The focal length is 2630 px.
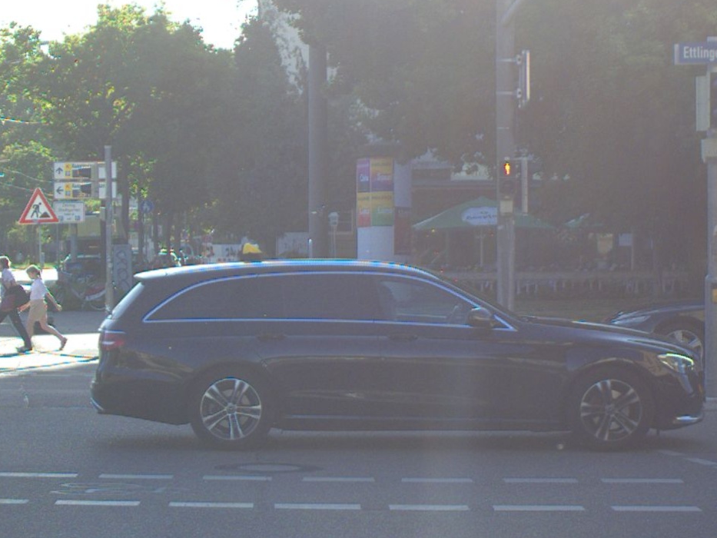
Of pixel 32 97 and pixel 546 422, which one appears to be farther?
pixel 32 97

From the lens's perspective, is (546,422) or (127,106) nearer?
(546,422)

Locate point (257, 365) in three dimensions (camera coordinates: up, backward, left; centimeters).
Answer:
(-75, -2043, 78)

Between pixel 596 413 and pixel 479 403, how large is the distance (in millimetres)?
919

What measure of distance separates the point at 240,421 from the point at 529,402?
7.37 feet

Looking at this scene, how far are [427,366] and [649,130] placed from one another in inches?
1134

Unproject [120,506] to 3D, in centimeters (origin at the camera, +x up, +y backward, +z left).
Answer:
(-147, -1632, 148)

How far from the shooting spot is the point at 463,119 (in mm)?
45764

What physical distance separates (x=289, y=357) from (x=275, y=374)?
0.64 ft

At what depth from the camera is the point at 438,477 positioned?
18.5 m

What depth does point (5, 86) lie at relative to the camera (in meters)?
78.8

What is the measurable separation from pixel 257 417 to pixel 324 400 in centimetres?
53

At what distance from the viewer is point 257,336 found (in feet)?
66.8

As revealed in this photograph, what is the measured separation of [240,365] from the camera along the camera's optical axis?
20.4m

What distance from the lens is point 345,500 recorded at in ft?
55.4

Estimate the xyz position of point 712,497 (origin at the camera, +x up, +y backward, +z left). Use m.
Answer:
(-1.48, -17.21, -2.30)

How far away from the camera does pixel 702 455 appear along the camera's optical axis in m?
20.1

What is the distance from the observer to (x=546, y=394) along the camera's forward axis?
67.0ft

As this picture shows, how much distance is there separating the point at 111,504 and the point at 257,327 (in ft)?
13.9

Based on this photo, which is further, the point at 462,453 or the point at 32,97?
the point at 32,97

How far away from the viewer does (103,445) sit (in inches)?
807
